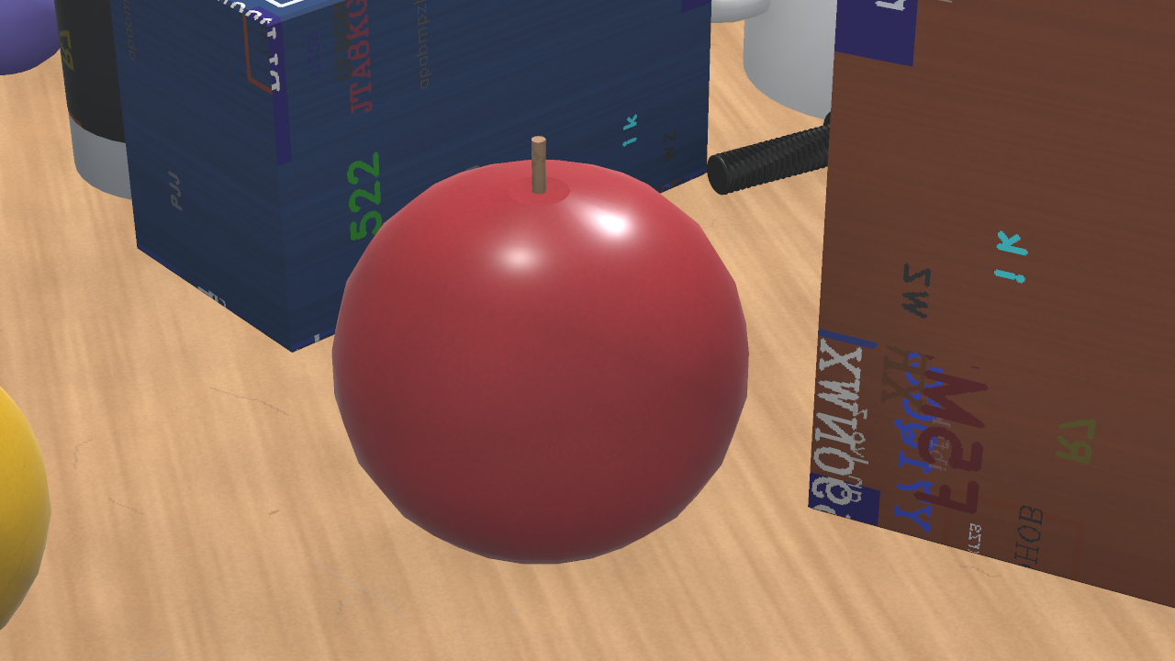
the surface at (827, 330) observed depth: 0.449 m
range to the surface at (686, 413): 0.425 m
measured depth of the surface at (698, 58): 0.568 m
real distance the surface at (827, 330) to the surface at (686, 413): 0.039 m
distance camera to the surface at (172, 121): 0.522 m
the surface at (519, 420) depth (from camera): 0.415 m
